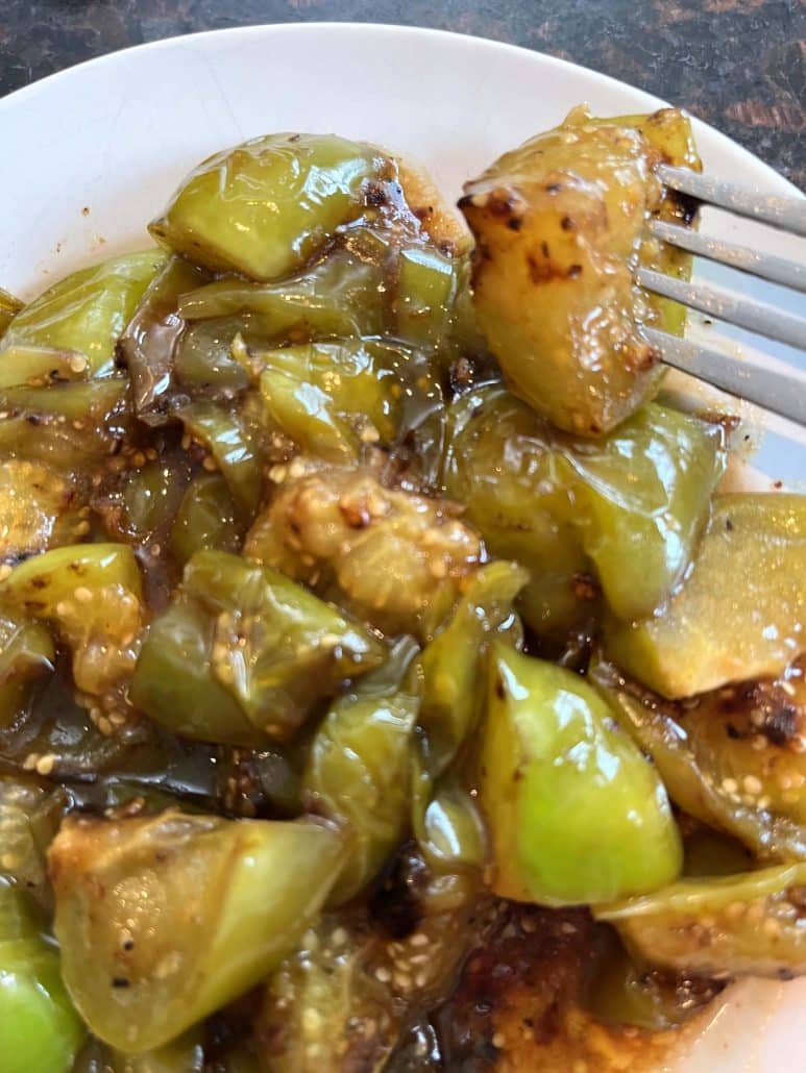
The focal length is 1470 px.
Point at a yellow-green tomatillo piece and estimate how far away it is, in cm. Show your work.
Pixel: (179, 915)
Opposite edges: (64, 966), (343, 844)
Span in pixels = √((343 - 64)² + (966 - 844)²) = 305 px
Actual span ≈ 4.0 cm
Depth = focal length · actual span / span in pixels = 1470 · 4.0 / 305 = 19.3 cm
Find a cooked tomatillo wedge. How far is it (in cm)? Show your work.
Pixel: (572, 264)
Opposite edges: (560, 425), (586, 113)
Span in pixels = √((586 - 560)² + (425 - 113)²) = 313 px
Actual span ≈ 4.5 cm
Depth = focal length · actual span / span in pixels = 1470 · 4.5 / 313 = 21.1 cm
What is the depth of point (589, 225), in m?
0.206
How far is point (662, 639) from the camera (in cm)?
20.8
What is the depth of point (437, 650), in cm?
20.6
